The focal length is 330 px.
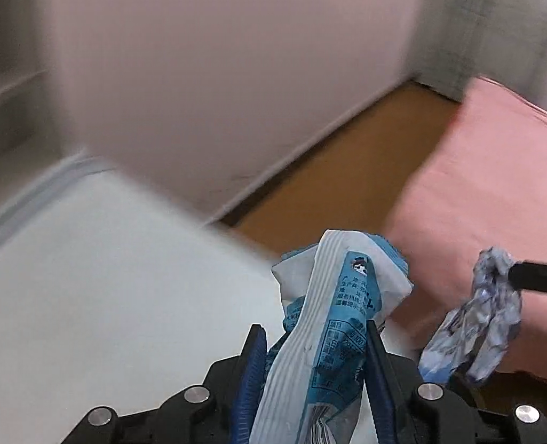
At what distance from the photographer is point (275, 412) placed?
0.082m

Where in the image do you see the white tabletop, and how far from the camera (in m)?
(41,310), 0.229 m

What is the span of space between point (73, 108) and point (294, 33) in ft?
2.282

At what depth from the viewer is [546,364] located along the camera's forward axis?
498 mm

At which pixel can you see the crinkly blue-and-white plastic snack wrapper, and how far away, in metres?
(314, 385), 0.089 metres

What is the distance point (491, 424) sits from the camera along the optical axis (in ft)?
0.186

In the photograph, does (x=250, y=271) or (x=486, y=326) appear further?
(x=250, y=271)

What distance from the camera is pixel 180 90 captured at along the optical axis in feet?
2.182

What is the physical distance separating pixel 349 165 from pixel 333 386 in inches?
56.86

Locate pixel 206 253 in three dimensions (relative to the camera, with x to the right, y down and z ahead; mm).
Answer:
(-59, 27, 282)

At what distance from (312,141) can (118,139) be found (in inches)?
37.16

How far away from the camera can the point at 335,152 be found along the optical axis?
153.4cm

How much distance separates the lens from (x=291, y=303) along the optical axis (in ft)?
0.410

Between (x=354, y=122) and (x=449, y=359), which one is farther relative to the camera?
(x=354, y=122)

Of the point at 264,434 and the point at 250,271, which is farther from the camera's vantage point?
the point at 250,271

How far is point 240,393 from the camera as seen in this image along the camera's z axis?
76mm

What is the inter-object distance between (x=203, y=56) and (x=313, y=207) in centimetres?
72.9

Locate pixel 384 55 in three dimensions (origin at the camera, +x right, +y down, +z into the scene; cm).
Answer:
(58.2, -93.7, 158.0)

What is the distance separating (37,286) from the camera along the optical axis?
24.6 cm
